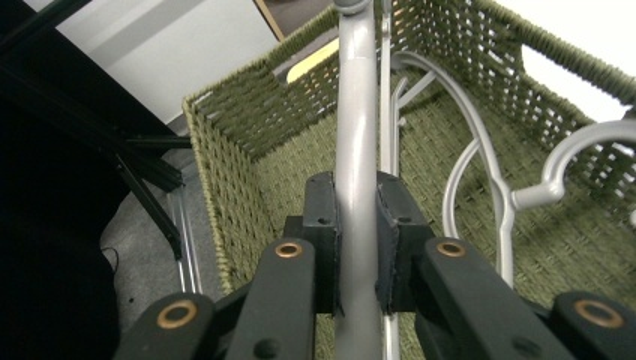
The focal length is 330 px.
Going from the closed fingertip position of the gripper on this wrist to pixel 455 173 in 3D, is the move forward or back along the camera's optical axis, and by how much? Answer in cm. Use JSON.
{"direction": "forward", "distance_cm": 14.3}

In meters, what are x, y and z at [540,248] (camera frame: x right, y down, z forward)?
(0.168, 0.052, 0.244)

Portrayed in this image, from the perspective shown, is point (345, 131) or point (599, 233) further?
point (599, 233)

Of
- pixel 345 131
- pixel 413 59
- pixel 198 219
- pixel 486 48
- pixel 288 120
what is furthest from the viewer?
pixel 198 219

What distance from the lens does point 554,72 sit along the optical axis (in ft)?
1.030

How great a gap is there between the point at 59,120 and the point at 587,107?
1.178 meters

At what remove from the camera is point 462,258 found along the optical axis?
6.9 cm

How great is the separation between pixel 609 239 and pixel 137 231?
52.92 inches

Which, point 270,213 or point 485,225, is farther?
point 270,213

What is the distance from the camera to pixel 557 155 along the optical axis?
197 mm

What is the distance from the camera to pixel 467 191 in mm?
285

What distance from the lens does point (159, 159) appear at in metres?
1.222

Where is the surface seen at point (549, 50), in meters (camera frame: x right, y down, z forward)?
(0.144, -0.081, 0.201)

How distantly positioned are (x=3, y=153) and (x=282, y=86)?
94.1 cm

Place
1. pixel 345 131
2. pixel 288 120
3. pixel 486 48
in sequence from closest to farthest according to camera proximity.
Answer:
pixel 345 131 < pixel 486 48 < pixel 288 120

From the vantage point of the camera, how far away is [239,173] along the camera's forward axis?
1.094ft

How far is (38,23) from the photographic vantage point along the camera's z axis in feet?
2.703

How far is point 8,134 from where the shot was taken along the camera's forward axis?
2.828 feet

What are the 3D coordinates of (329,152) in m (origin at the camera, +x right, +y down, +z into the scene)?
(0.012, -0.031, 0.364)

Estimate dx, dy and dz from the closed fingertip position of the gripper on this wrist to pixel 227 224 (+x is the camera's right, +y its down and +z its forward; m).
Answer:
(-0.078, 0.026, 0.129)

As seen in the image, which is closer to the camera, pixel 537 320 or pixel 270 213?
pixel 537 320

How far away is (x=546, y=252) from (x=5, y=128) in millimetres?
1186

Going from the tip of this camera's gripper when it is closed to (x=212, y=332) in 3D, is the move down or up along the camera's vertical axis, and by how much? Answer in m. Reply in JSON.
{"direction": "down", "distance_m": 0.020}

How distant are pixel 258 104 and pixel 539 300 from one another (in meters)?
0.305

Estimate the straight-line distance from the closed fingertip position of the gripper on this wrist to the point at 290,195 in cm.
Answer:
24.8

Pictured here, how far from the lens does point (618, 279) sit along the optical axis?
0.218 metres

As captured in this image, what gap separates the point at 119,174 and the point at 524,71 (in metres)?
1.214
